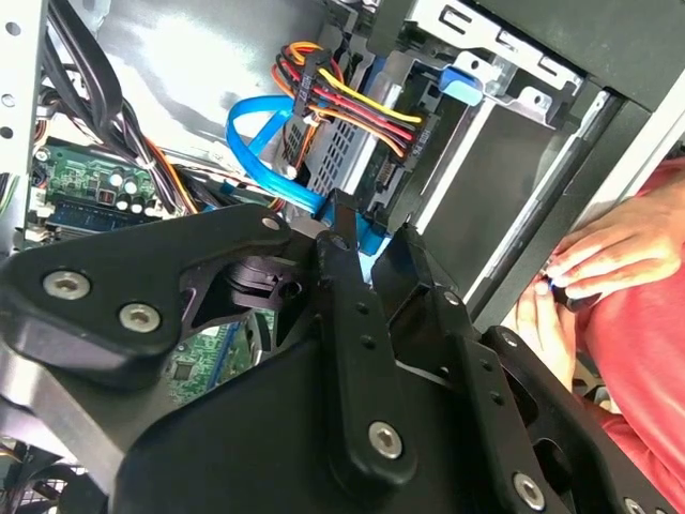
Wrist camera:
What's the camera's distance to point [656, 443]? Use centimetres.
52.7 cm
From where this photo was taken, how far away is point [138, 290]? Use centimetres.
7.4 cm
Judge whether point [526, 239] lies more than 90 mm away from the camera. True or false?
true
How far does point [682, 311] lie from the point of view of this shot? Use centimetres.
53.4 cm
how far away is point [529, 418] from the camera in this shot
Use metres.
0.105 m
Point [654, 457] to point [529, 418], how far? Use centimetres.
59.5 cm
